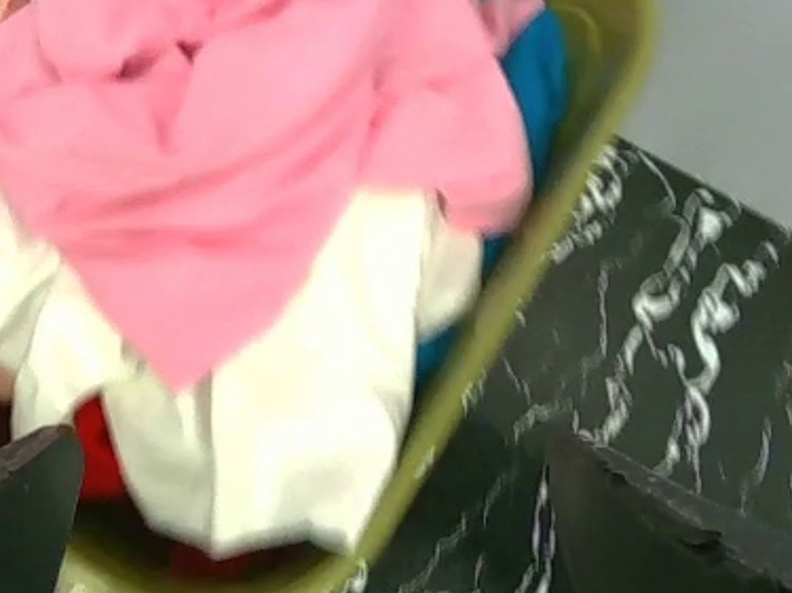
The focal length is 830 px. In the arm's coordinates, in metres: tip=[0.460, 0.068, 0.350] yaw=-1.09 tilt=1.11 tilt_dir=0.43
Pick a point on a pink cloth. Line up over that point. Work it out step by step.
Pink cloth: pixel (233, 55)
Going straight down, the gripper lands at: (267, 503)
Offset right in the picture ≈ -0.020 m
Offset up in the picture ≈ 0.159 m
Picture right, in the arm's axes = (cos(yaw), sin(yaw)) = (cos(-1.09), sin(-1.09)) = (0.462, -0.887)
Picture up, in the arm's axes = (-sin(yaw), cos(yaw)) = (0.887, 0.462)
Move = offset right * picture right + offset up * picture up = -0.020 * (0.462, -0.887) + 0.159 * (0.887, 0.462) = (0.132, 0.091) m
Target = tip + move = (0.460, 0.068) + (0.132, 0.091) = (0.592, 0.159) m
Length of the move = sqrt(0.132^2 + 0.091^2) = 0.160 m
Lined up before the move (within 0.02 m)? 0.160 >= 0.02, so no
